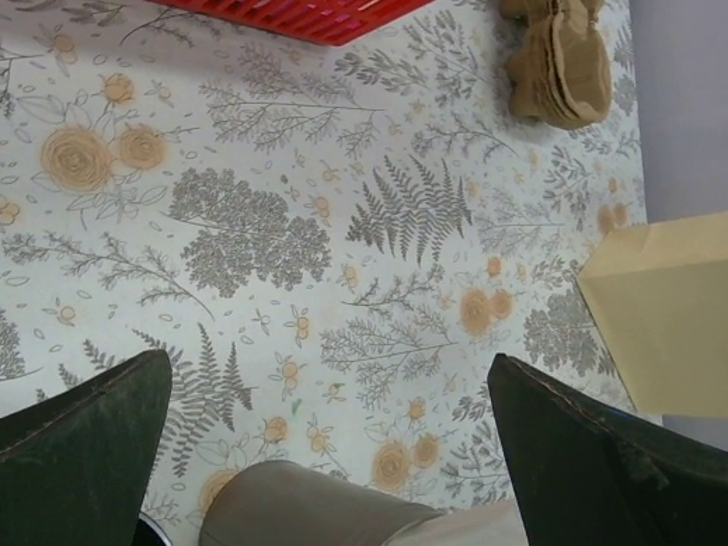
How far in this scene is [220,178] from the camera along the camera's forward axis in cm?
38.4

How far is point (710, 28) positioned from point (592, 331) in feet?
1.484

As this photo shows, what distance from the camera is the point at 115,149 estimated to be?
13.42 inches

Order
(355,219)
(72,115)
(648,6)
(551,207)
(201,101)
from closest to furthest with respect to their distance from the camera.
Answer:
1. (72,115)
2. (201,101)
3. (355,219)
4. (551,207)
5. (648,6)

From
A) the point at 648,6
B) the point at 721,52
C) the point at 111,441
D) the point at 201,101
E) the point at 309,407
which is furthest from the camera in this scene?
the point at 648,6

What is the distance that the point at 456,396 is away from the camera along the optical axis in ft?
1.666

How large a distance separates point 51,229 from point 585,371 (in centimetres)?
57.1

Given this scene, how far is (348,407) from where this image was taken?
1.412 feet

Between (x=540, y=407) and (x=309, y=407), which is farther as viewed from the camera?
(x=309, y=407)

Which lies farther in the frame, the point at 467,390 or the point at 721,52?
the point at 721,52

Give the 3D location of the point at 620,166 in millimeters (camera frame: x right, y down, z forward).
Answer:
(339, -140, 749)

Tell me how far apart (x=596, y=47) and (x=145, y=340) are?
1.764ft

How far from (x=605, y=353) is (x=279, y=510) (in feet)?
1.660

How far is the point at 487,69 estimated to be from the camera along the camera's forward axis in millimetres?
588

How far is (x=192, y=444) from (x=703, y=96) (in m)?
0.790

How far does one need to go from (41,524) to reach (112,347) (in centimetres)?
26.6

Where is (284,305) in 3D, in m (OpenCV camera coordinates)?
(-0.059, 0.024, 0.405)

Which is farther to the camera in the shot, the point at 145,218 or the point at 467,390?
the point at 467,390

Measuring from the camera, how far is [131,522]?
0.118 meters

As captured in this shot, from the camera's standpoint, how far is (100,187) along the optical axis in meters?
0.332

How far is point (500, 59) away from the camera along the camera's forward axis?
0.604 metres

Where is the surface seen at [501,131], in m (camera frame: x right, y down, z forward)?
(0.144, -0.148, 0.593)

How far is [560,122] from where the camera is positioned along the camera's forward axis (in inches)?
22.39
